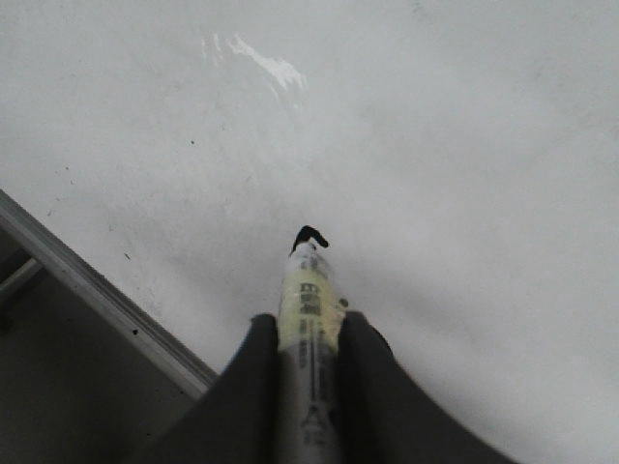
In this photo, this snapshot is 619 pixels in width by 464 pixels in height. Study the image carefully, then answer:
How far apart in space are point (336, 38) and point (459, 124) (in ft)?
0.180

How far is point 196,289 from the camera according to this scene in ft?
0.743

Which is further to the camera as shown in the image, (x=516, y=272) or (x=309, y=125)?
(x=309, y=125)

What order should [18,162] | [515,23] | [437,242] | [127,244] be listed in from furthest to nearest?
1. [18,162]
2. [127,244]
3. [437,242]
4. [515,23]

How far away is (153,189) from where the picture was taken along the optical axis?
22.7 centimetres

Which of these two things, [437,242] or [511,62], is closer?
[511,62]

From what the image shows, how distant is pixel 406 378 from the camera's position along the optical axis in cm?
8.5

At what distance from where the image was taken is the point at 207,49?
0.199 metres

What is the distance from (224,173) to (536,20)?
12.9cm

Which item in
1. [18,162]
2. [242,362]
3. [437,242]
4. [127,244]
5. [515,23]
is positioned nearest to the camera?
[242,362]

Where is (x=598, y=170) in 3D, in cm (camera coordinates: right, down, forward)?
(8.6, -1.5, 14.4)

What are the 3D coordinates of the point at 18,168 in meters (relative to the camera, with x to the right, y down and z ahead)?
(-0.167, -0.030, 0.271)

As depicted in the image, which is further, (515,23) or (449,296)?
(449,296)

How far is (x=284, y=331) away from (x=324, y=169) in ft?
0.313

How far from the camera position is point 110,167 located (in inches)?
9.34

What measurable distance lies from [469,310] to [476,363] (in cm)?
2.0

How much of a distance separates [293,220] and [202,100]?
66 mm

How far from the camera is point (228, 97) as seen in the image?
0.199 metres

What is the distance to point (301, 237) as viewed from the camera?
0.195 meters

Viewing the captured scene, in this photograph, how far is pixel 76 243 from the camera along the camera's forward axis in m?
0.259

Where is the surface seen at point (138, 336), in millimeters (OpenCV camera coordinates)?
(-89, 59, 242)

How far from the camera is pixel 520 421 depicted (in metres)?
0.170

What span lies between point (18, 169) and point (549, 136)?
270 millimetres
